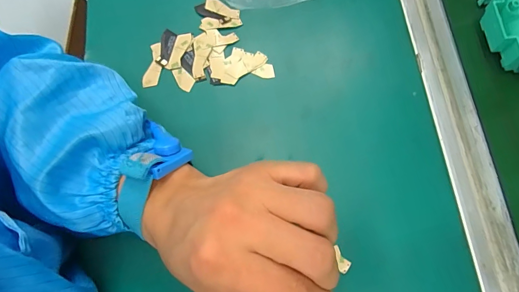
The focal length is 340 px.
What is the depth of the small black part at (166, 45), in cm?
31.3
